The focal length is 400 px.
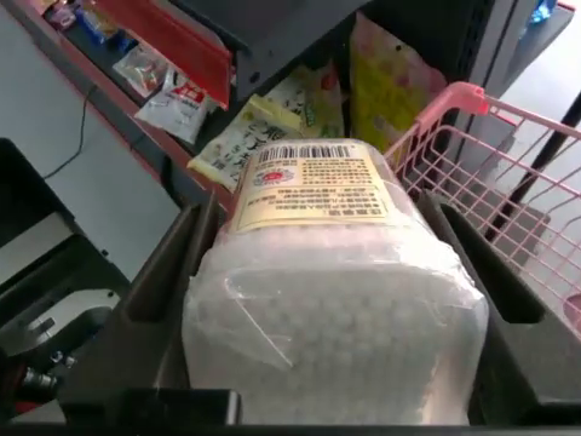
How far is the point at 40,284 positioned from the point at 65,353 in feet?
0.315

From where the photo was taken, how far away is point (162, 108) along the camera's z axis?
29.20 inches

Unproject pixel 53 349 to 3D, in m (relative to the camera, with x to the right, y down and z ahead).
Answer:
(-0.266, 0.147, 0.434)

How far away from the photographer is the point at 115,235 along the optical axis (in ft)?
4.217

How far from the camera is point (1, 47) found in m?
1.707

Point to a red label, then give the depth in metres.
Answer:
(176, 44), 0.266 metres

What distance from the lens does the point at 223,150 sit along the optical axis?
0.695m

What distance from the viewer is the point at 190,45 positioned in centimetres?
25.3

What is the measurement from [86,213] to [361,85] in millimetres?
1101

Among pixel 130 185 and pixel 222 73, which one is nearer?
pixel 222 73

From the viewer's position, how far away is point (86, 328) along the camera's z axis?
458 mm

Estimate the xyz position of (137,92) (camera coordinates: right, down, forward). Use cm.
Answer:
(-32.2, -26.3, 81.8)

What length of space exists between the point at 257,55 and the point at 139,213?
1167mm

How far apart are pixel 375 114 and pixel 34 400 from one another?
0.567m

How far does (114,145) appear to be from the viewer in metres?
1.406

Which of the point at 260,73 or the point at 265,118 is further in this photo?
the point at 265,118

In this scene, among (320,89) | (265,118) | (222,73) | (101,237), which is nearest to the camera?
(222,73)

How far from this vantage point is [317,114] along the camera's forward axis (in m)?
0.527
